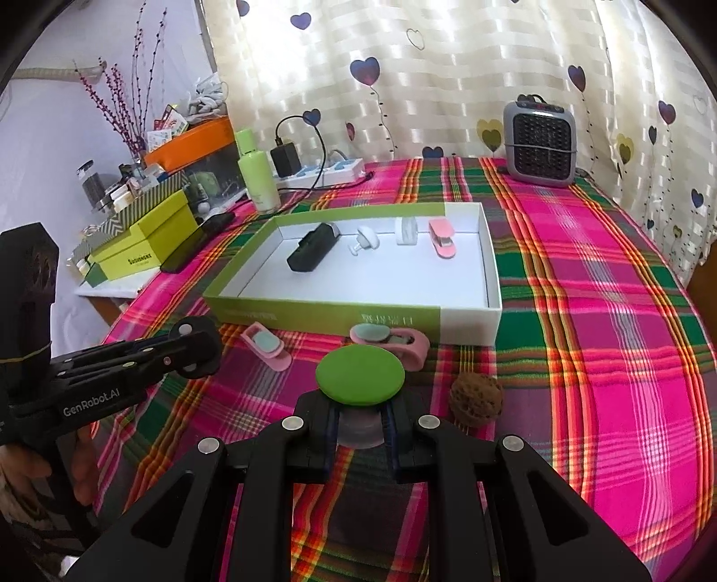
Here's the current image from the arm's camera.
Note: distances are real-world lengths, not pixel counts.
Give me the direct distance from point (519, 268) to point (464, 228). A rough figure will do. Write numbers in words. -> eight centimetres
depth from camera for point (355, 370)
A rough figure will do. Write numbers in words. -> ten centimetres
Point (519, 268) — depth? A rough figure will do. Write numbers in words. -> twenty-one centimetres
Which one is farther, camera-wise: point (437, 168) or point (311, 350)? -> point (437, 168)
Can you tell how far point (417, 128) is from the camera? A rough figure will do. Write numbers in words. -> forty-eight centimetres
Say the depth of point (464, 228). A rough figure will do. Write numbers in words. -> twenty-six centimetres
Give me the range from the camera to point (428, 184). A rough figure will do. Write numbers in words. -> thirty-nine centimetres
